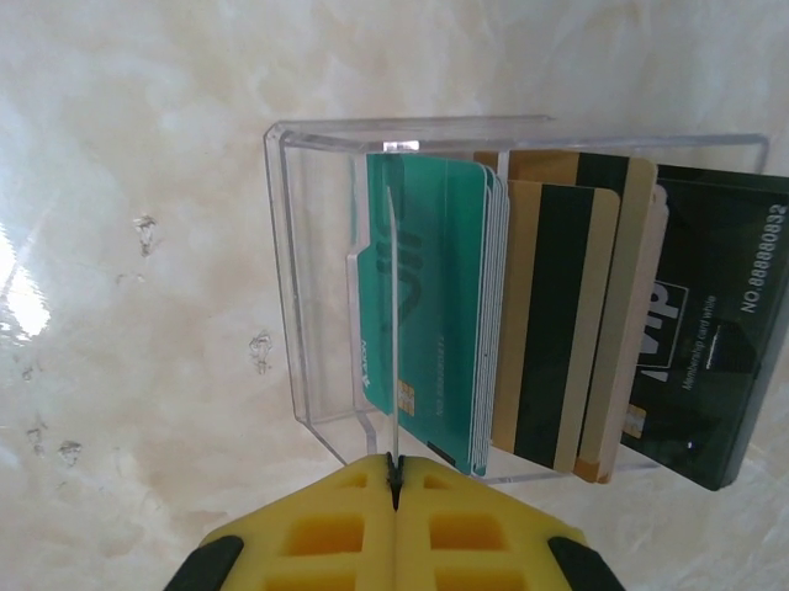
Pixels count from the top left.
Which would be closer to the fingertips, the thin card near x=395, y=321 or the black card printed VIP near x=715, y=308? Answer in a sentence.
The thin card is closer.
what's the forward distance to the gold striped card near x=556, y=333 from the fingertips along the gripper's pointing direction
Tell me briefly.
47 mm.
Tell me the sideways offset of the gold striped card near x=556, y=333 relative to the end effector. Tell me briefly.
Maybe 44 mm right.
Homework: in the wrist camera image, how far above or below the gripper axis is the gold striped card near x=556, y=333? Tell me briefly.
About 7 mm up.
